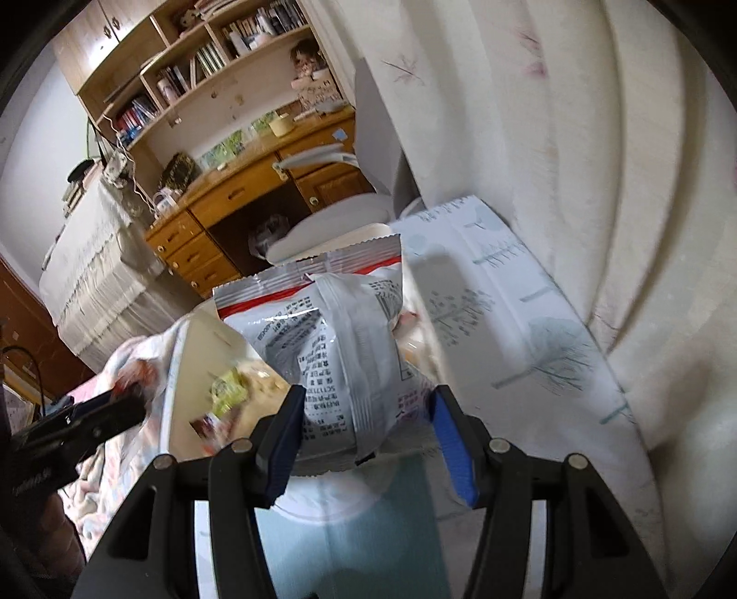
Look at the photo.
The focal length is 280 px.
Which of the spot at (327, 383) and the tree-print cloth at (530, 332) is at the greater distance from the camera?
tree-print cloth at (530, 332)
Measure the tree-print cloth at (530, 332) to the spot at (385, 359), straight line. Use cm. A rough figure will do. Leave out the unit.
23
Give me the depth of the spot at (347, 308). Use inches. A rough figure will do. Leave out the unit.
5
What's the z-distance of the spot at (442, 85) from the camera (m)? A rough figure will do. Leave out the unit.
0.27
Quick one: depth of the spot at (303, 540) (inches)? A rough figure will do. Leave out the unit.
9
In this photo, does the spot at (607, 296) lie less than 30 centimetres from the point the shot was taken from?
Yes
